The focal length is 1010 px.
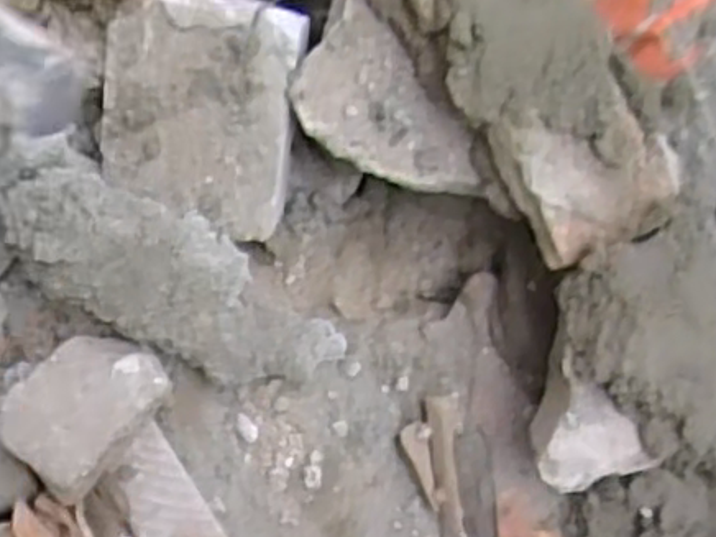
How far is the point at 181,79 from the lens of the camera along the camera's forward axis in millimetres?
727

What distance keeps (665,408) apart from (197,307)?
32.2 cm

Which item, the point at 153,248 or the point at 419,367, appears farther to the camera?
the point at 419,367

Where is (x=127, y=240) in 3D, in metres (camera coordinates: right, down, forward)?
(-0.161, -0.019, 0.697)

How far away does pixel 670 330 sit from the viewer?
0.671m

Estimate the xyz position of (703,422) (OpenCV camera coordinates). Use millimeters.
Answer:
(225, 102, 679)

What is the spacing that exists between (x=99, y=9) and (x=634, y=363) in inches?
17.30

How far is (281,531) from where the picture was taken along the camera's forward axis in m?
0.758

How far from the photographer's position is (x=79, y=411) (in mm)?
672

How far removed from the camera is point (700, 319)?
2.223 ft

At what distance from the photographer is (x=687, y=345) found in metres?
0.675

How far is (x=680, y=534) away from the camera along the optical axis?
0.759m

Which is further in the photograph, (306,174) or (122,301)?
(306,174)

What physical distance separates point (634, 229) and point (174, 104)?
1.081ft

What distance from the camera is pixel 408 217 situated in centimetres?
81.9

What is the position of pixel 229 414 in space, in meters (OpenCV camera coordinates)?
(-0.098, 0.111, 0.756)

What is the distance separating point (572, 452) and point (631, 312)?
0.337ft

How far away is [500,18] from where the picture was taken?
66.2 cm

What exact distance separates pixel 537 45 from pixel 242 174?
0.747ft

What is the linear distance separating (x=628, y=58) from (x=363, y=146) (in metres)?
0.196
